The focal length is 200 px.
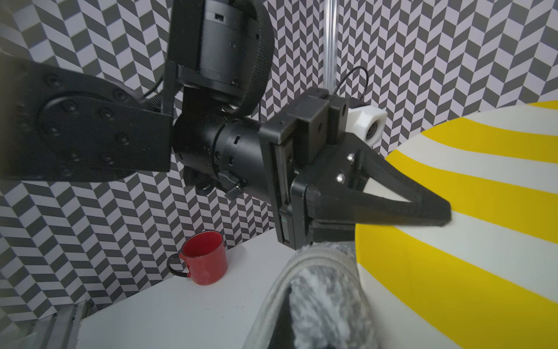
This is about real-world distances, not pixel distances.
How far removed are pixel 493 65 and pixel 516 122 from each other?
0.33m

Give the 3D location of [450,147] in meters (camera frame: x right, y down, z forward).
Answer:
(0.111, -0.021, 0.133)

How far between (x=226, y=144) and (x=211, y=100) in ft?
0.15

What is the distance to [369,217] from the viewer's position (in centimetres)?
10.1

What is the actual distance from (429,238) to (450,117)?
1.434ft

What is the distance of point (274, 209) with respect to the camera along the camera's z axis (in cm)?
12.0

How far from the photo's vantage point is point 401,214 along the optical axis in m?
0.10

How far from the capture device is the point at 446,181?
11.6cm

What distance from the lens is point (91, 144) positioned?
4.44 inches

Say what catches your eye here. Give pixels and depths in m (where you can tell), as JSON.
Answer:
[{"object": "stitched hem", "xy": [321, 258]}, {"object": "red enamel mug", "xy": [205, 261], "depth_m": 0.424}]

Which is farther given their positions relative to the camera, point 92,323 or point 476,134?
point 92,323

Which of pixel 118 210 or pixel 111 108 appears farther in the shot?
pixel 118 210

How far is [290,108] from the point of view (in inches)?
4.21

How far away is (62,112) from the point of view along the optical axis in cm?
10.3

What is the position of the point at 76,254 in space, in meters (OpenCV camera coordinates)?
(-0.422, 0.139, 0.387)

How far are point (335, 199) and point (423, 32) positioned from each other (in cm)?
49.0

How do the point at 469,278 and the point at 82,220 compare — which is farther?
the point at 82,220

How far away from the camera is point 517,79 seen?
32.8 centimetres
